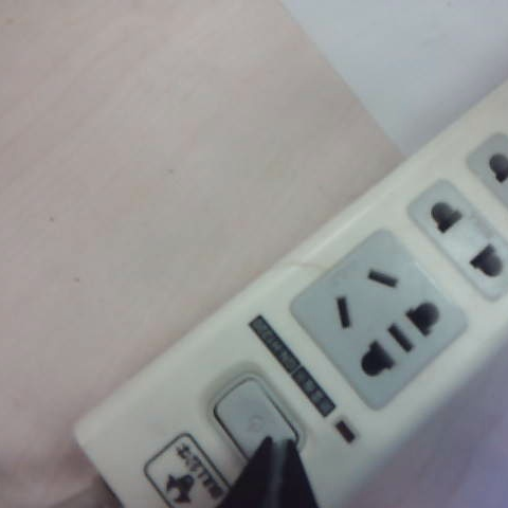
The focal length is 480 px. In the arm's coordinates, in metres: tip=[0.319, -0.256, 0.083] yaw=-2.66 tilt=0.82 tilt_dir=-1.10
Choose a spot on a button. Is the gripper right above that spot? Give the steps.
Button: at (247, 412)
Going straight down, the gripper lands at: (283, 442)
Gap right in the image ≈ -0.009 m
Gap up in the image ≈ 0.006 m
Image right, in the arm's axes = (cos(yaw), sin(yaw)) = (cos(-2.66), sin(-2.66)) = (-0.886, -0.463)
Image up, in the arm's axes = (-sin(yaw), cos(yaw)) = (0.463, -0.886)
Move = gap right · image right + gap up · image up = -0.009 · (-0.886, -0.463) + 0.006 · (0.463, -0.886) = (0.011, -0.001) m
Target = tip + move = (0.319, -0.256) + (0.011, -0.001) = (0.330, -0.257) m
Length of the move = √(0.011² + (-0.001)²) = 0.011 m
Lined up (within 0.02 m)? 0.011 < 0.02, so yes
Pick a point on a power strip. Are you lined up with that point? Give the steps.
Power strip: at (341, 349)
Going straight down, the gripper lands at: (283, 442)
Gap right in the image ≈ 0.012 m
Gap up in the image ≈ 0.022 m
Image right, in the arm's axes = (cos(yaw), sin(yaw)) = (cos(-2.66), sin(-2.66)) = (-0.886, -0.463)
Image up, in the arm's axes = (-sin(yaw), cos(yaw)) = (0.463, -0.886)
Move = gap right · image right + gap up · image up = 0.012 · (-0.886, -0.463) + 0.022 · (0.463, -0.886) = (0.000, -0.025) m
Target = tip + move = (0.319, -0.256) + (0.000, -0.025) = (0.319, -0.281) m
Length of the move = √(0.000² + (-0.025)²) = 0.025 m
Lined up (within 0.02 m)? 0.025 ≥ 0.02, so no
